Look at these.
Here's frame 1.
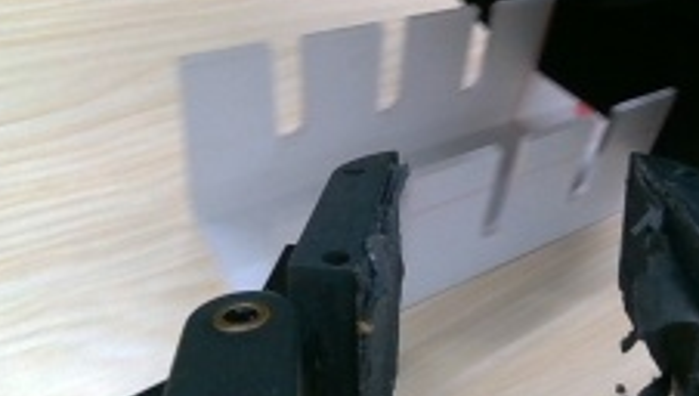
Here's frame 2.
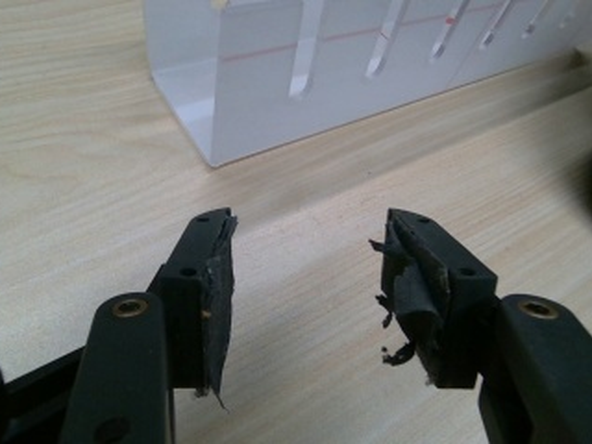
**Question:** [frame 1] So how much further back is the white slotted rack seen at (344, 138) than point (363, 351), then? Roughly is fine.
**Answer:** 6 in, approximately.

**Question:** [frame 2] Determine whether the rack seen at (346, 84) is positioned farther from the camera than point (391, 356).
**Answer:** yes

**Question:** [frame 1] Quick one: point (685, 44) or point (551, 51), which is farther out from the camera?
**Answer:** Looks like point (551, 51).

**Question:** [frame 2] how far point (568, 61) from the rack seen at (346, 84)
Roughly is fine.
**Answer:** Roughly 8 in.

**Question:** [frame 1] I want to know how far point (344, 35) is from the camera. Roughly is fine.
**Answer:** I'd say 8 in.

